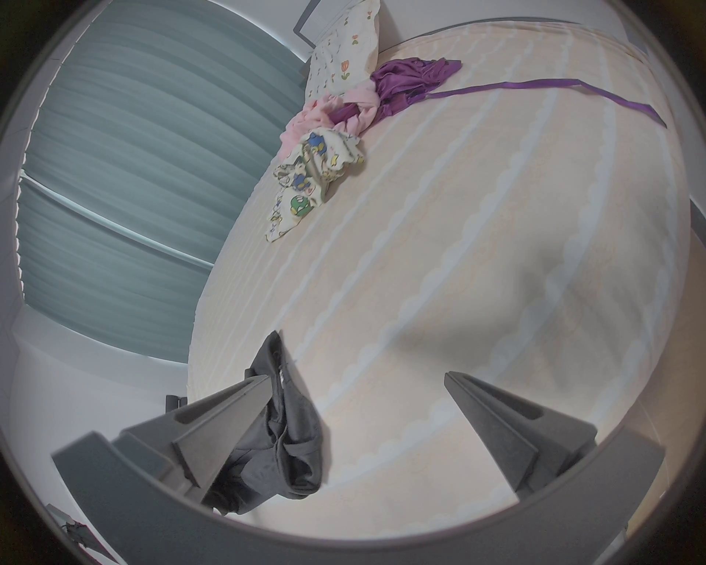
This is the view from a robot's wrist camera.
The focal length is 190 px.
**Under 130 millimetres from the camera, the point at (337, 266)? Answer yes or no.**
no

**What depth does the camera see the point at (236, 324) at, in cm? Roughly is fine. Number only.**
43

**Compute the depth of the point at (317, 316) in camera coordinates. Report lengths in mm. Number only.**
232

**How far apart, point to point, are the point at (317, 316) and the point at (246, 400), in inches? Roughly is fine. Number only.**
6

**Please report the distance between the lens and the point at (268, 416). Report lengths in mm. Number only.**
212

